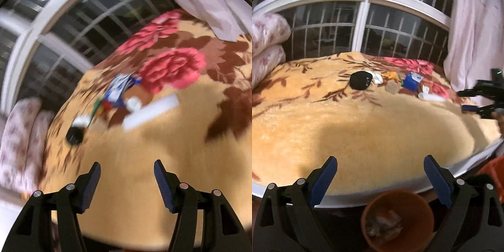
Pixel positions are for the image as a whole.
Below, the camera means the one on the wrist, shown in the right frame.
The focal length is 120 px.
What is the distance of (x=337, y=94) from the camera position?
0.965ft

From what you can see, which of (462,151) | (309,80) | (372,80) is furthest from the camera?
(372,80)

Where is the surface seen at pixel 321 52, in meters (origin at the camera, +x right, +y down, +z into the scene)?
(-0.401, -0.518, 0.653)

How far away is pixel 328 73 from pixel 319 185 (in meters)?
0.41

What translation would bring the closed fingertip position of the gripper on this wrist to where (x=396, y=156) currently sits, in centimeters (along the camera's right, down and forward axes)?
(2.4, 1.2, 4.3)

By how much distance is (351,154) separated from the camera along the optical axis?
6.32 inches

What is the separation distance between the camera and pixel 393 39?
27.64 inches

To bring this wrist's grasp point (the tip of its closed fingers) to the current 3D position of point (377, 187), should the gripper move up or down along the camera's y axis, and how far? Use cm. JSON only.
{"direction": "down", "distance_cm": 5.2}

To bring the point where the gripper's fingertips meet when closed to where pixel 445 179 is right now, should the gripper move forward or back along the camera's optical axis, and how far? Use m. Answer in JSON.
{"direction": "back", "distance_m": 0.061}

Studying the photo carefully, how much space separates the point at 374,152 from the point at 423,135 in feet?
0.34

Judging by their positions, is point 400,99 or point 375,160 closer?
point 375,160

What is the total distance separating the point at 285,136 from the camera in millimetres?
146

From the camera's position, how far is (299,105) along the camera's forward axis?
0.710ft

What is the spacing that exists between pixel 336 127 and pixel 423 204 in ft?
1.23

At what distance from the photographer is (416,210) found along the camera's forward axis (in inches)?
14.05

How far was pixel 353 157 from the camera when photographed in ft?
0.52

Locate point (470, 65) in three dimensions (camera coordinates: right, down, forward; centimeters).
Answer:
(60.2, -40.4, 53.4)

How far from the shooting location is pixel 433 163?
9.2 cm

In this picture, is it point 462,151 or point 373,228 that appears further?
point 373,228

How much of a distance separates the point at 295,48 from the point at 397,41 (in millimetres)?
760

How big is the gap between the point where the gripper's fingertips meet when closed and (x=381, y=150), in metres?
0.04

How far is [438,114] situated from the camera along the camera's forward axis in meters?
0.29

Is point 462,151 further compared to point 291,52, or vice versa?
point 291,52

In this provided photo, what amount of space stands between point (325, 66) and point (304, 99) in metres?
0.28

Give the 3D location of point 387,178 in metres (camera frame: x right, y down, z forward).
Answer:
(0.014, 0.074, 0.158)

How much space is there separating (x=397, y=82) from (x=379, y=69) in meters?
0.21

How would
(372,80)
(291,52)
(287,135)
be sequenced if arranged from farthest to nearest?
(291,52), (372,80), (287,135)
